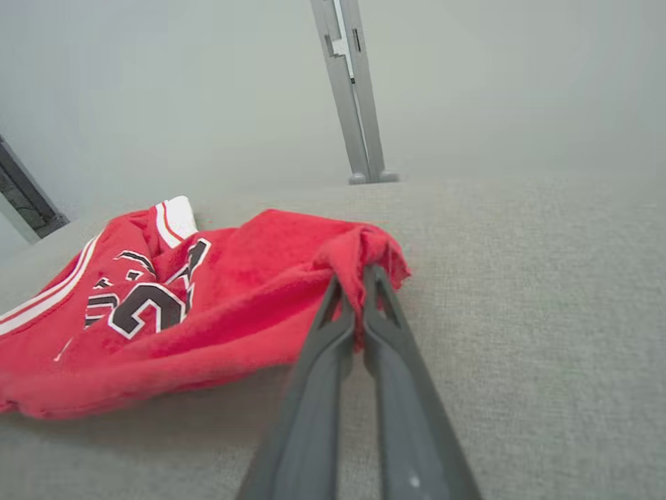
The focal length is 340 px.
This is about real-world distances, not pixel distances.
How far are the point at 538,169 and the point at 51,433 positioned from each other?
0.749 meters

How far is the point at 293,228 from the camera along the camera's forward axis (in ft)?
0.772

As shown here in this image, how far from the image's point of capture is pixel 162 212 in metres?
0.394

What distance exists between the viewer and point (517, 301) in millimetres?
207

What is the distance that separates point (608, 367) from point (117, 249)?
14.51 inches

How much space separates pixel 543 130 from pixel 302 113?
0.453m

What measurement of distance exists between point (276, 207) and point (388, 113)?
0.372 meters

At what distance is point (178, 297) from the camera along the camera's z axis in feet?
0.784

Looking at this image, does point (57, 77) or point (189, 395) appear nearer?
point (189, 395)

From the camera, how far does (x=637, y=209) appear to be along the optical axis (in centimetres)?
25.0

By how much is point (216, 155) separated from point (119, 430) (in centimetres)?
71.1

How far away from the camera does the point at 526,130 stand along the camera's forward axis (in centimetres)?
59.3

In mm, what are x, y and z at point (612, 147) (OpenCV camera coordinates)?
(484, -178, 566)

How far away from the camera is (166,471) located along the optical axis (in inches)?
7.13

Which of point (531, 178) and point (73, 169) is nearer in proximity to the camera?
point (531, 178)

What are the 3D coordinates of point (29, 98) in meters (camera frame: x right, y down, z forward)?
(-0.780, -0.390, 0.871)

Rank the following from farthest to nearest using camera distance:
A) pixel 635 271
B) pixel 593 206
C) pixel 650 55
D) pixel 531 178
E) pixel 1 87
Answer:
pixel 1 87 → pixel 650 55 → pixel 531 178 → pixel 593 206 → pixel 635 271

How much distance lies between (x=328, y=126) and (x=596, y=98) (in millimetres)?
470

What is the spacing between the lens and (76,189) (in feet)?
3.394

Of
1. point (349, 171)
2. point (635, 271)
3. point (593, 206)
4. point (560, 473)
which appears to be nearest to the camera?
point (560, 473)

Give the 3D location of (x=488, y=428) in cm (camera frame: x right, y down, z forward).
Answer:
(7.2, 8.3, 15.6)

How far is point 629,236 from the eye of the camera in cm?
22.8

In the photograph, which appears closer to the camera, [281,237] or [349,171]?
[281,237]
